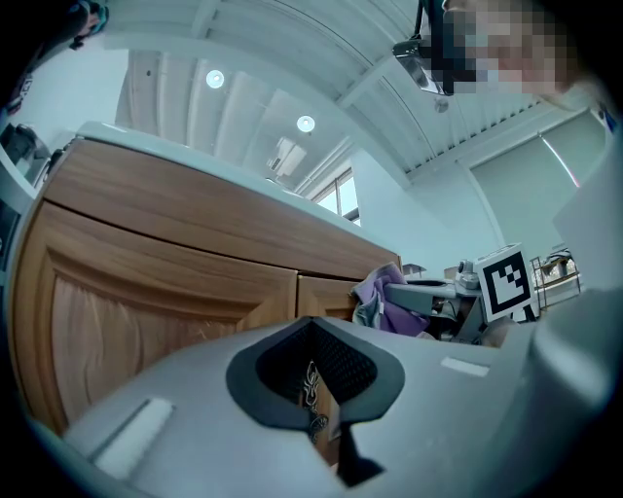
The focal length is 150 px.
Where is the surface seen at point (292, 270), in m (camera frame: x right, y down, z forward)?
(-0.019, 0.026, 0.149)

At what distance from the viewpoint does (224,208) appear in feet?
0.398

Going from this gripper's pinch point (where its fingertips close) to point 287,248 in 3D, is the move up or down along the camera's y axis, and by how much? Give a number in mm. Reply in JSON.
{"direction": "up", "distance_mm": 50}

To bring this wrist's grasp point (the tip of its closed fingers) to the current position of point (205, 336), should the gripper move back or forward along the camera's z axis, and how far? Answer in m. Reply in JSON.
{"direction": "back", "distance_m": 0.021}

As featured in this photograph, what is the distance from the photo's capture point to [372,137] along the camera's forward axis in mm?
1775

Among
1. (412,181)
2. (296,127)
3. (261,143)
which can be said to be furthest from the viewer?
(261,143)

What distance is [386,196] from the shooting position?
3029 mm

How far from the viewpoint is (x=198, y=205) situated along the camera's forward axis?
0.107 metres

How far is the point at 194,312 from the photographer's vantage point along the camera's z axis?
0.088m

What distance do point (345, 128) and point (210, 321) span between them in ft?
7.647

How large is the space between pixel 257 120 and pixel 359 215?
453.3 cm

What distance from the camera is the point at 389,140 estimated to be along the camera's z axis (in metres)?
1.986

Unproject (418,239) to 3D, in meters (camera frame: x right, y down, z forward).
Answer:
(1.928, -0.108, 2.317)

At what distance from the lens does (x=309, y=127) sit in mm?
3841

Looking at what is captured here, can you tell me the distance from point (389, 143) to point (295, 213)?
9.442ft

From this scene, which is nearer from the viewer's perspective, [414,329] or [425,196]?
[414,329]

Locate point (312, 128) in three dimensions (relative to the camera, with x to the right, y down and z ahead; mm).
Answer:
(61, -3691, 3929)

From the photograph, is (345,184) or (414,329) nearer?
(414,329)

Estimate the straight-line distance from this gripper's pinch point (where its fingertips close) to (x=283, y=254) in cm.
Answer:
6.9

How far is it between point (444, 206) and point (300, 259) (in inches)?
119.99

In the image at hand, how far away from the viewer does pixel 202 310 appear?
92mm

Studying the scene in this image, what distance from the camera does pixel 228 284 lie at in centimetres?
10.8

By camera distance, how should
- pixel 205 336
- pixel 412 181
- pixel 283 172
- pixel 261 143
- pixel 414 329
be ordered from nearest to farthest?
pixel 205 336, pixel 414 329, pixel 412 181, pixel 261 143, pixel 283 172

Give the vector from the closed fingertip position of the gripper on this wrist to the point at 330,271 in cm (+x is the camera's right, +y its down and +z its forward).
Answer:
(1.6, -2.1, 7.1)

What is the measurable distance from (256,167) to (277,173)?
3.187 ft

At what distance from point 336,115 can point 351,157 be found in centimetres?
330.0
